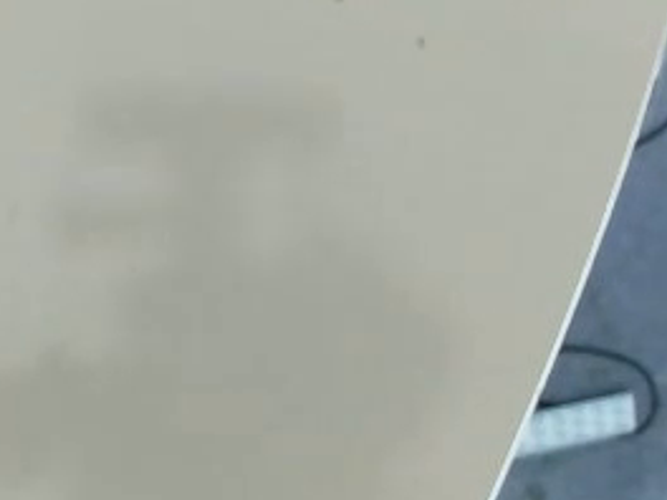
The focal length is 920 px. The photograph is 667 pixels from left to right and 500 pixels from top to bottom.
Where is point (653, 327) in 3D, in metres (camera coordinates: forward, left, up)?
(1.327, -0.483, -0.104)

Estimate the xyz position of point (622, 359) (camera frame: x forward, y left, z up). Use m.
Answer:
(1.318, -0.433, -0.152)

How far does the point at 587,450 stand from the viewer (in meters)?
1.32

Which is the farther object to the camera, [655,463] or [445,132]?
[655,463]

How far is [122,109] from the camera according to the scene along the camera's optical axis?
1.004 ft

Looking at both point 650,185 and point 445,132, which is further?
point 650,185

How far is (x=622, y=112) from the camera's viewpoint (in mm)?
355

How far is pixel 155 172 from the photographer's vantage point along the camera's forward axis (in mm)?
311

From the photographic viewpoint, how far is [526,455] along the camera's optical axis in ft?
4.24

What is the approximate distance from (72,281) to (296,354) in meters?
0.09

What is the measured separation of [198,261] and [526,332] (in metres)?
0.13

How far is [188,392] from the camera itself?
322mm

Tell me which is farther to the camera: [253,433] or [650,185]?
[650,185]

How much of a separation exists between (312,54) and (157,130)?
2.39 inches

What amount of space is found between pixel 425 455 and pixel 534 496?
3.363 ft

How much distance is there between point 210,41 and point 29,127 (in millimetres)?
69

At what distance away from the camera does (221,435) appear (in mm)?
327

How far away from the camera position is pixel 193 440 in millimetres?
325

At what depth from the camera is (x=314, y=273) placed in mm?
330

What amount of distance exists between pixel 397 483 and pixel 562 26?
0.19m

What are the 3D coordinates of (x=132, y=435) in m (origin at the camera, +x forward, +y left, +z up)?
(0.319, 0.072, -0.066)
